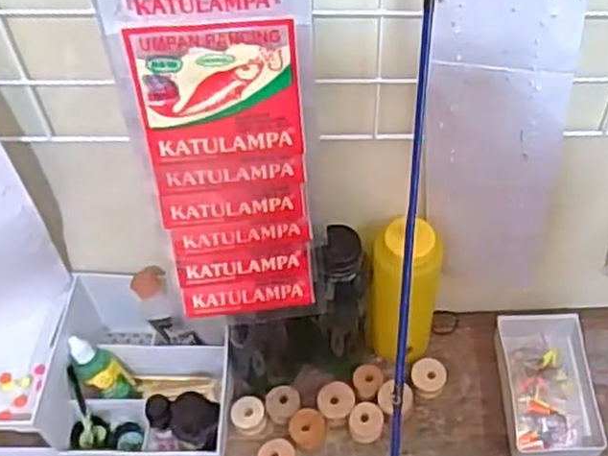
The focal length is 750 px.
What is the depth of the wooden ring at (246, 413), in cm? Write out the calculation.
Edges: (248, 395), (248, 435)
Actual size ≈ 3.7 cm
Size in pixels = 435 - 395 = 40 px
Depth = focal length · actual size / size in pixels = 750 · 3.7 / 40 = 69.4 cm
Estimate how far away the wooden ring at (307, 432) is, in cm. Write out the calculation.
Edges: (307, 407), (307, 451)
Actual size ≈ 4.0 cm
Size in pixels = 451 - 407 = 44 px
Depth = focal length · actual size / size in pixels = 750 · 4.0 / 44 = 68.2 cm
